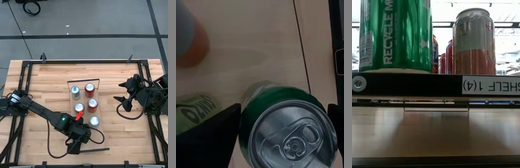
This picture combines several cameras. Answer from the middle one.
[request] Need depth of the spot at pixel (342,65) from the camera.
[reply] 9.3in.
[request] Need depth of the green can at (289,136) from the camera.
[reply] 3.4in.
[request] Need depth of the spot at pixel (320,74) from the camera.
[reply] 10.0in.
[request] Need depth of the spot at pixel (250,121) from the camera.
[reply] 3.7in.
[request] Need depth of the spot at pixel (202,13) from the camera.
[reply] 7.9in.
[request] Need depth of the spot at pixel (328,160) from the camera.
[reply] 3.5in.
